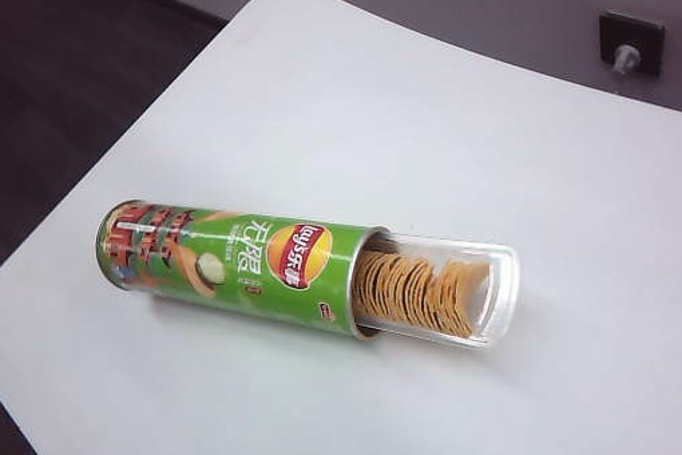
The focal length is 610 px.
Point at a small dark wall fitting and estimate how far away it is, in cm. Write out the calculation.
Position in the image: (631, 39)
Opposite edges: (600, 40), (663, 50)
Span in pixels = √((663 − 600)² + (50 − 40)²) = 64 px
True span ≈ 8.7 cm
Distance from the camera = focal length × true span ÷ span in pixels = 610 × 8.7 ÷ 64 = 82.9 cm
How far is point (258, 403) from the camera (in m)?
0.405
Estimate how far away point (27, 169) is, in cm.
187.0
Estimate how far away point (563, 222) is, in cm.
38.9
